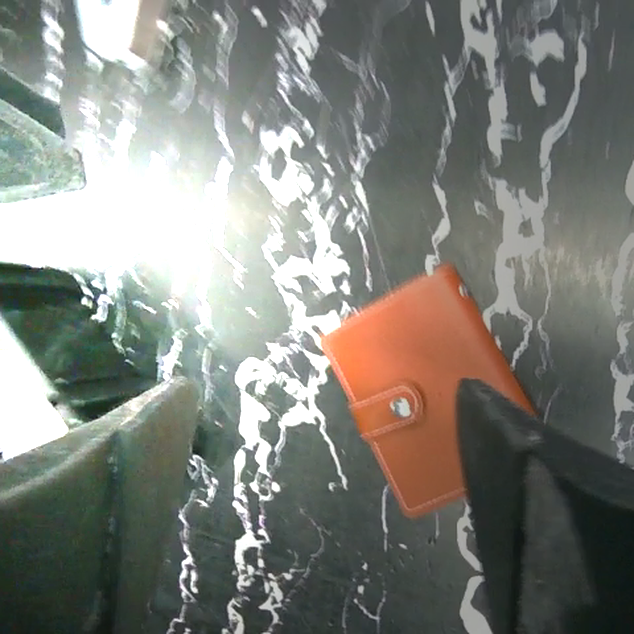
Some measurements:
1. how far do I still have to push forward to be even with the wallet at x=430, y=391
2.8 in.
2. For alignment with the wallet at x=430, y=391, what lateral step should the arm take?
1.8 in right.
